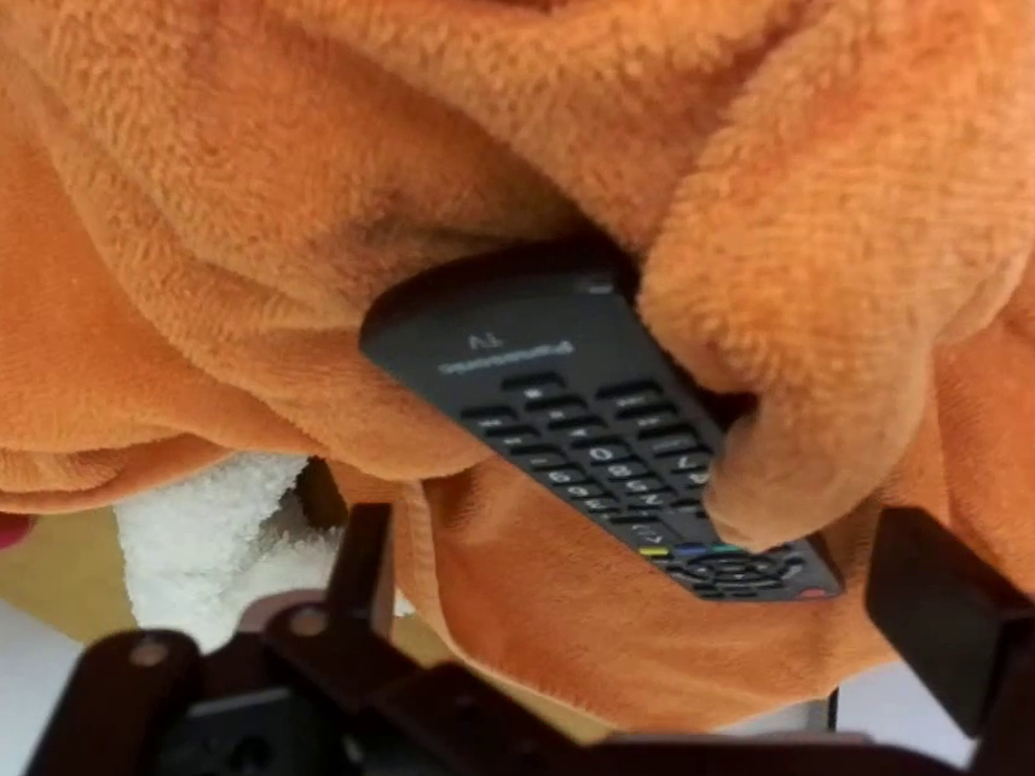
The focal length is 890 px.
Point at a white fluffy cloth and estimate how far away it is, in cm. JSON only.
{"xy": [207, 544], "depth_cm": 28.9}
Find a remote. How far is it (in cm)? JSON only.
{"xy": [571, 416], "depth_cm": 16.9}
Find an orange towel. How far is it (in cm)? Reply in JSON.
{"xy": [163, 230], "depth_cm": 15.8}
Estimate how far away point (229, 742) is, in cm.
11.2
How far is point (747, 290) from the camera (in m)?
0.11
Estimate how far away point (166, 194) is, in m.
0.14
